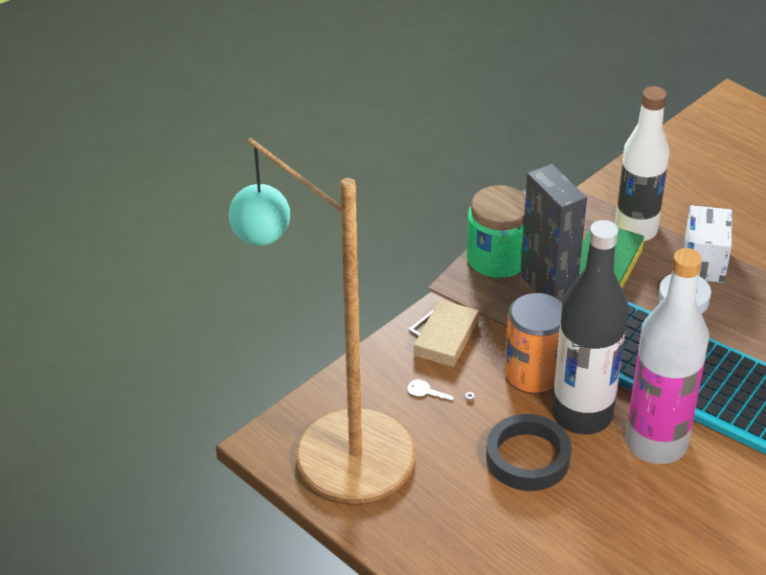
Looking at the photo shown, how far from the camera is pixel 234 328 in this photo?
3.14 m

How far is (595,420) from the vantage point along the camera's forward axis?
191.1 centimetres

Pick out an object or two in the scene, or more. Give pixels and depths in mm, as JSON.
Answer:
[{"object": "bottle", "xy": [591, 339], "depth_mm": 1814}]

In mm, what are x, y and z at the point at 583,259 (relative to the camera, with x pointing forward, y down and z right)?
(2113, -38, 269)

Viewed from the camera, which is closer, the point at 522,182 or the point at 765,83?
the point at 522,182

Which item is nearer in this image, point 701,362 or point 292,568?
point 701,362

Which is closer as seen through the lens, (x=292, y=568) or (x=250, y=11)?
(x=292, y=568)

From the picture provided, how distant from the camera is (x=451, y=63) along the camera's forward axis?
3.79 metres

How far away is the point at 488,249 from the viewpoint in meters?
2.09

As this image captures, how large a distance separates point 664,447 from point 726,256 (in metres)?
0.34

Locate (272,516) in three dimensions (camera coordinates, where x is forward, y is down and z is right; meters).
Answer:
(2.793, 0.405, -0.196)

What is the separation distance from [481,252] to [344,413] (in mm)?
315

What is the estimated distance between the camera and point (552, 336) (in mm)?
1908

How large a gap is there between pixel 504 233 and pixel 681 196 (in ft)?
1.08

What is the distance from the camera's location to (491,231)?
2070mm

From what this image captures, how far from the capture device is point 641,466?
1890mm

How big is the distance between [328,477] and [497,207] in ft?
1.48

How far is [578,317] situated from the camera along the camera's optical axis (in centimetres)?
180.3
